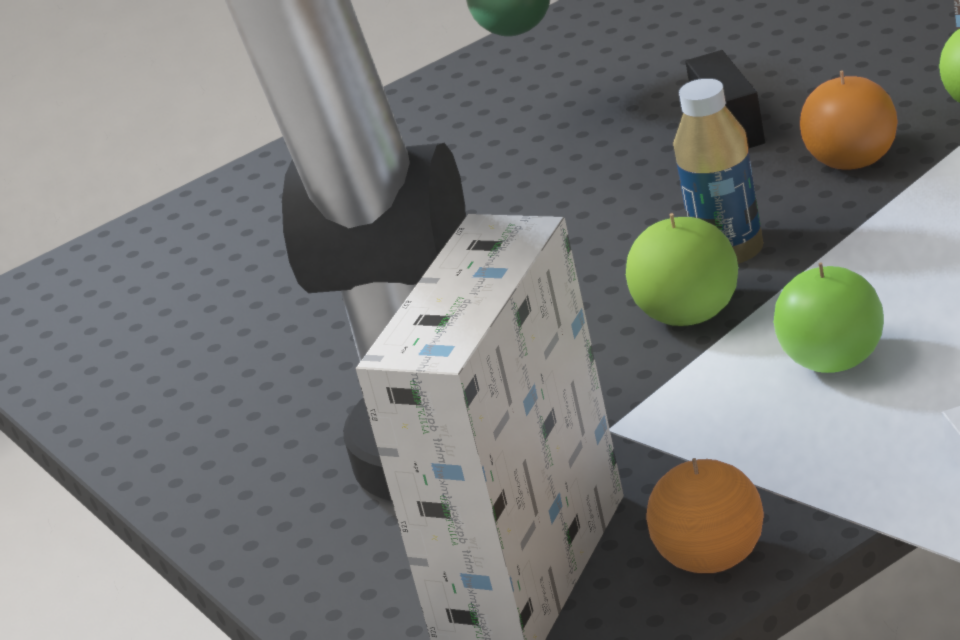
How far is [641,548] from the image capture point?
144.6 cm

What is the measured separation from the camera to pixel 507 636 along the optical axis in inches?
53.89

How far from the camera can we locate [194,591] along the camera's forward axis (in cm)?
151.6

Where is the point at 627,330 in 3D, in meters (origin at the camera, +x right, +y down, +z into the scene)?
(0.101, 0.007, 1.652)

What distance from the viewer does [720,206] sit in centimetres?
167.1

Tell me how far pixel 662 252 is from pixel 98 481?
41.0 centimetres

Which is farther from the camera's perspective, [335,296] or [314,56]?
[335,296]

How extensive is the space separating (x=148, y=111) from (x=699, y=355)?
82.06 inches

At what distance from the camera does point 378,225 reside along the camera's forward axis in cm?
143.4

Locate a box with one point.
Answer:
(494,430)

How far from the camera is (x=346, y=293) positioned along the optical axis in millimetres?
1486

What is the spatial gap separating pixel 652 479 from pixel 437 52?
2099 millimetres

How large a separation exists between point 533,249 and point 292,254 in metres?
0.17

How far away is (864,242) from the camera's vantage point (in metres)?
1.68

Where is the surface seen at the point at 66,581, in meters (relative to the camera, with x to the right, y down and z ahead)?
(-0.447, 0.282, 2.603)

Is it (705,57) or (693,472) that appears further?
(705,57)

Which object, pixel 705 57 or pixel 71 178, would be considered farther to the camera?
pixel 71 178

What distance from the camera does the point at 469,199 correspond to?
1.85 meters
